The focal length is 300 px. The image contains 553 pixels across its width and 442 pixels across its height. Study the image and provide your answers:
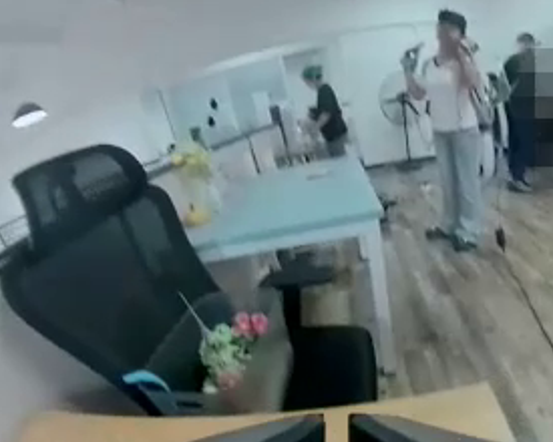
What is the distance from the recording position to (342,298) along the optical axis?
1.855 m

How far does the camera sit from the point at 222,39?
4.795m

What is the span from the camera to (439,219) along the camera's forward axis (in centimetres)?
260.2

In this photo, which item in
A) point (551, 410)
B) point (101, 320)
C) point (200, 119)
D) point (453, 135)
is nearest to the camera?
point (101, 320)

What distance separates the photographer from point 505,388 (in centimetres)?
89.6

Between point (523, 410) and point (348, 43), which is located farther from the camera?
point (348, 43)

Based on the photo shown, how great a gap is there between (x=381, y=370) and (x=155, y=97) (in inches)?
221.32

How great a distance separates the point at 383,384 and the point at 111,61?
6297 millimetres

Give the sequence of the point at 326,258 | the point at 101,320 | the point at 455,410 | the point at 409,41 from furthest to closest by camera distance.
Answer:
the point at 409,41 > the point at 326,258 > the point at 101,320 > the point at 455,410

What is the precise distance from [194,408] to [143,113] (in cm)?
582.4

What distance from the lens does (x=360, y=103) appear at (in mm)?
4751

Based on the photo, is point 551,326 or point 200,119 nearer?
point 551,326

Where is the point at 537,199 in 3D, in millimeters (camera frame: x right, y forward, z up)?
(2649, 2444, 326)

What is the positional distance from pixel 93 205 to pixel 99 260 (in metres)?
0.132

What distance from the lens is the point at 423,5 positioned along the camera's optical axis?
394.0 centimetres

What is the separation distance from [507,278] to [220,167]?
1882 millimetres

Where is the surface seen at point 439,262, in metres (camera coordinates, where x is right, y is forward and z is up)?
(1.156, 1.948, -0.272)

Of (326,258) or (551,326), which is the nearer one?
(551,326)

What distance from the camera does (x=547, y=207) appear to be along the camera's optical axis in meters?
2.242

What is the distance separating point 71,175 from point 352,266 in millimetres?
1909

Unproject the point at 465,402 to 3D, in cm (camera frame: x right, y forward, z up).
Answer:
(21.4, 26.6, -20.9)

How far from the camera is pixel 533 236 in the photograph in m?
1.871

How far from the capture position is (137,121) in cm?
548.5
